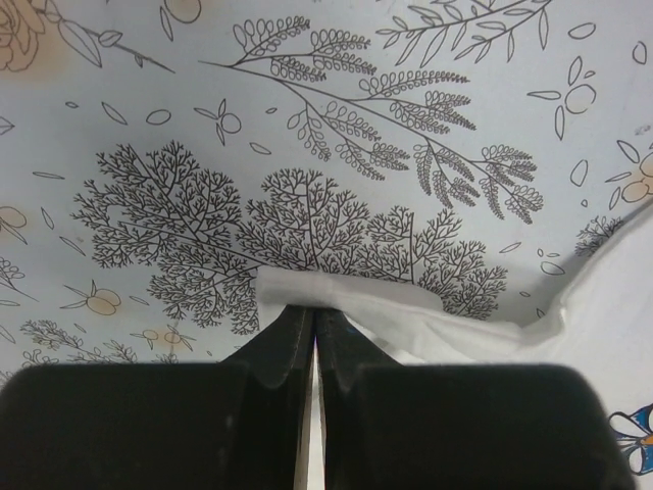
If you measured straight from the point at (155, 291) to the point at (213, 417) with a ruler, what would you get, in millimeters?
Roughly 130 mm.
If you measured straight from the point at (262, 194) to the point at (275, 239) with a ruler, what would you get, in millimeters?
Roughly 18 mm.
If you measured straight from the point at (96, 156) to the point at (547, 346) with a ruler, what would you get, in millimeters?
Roughly 178 mm.
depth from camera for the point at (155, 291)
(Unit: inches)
5.9 in or so.
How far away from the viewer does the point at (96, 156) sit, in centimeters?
11.8 cm or so.
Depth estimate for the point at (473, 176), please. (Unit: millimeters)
That's 123 mm.
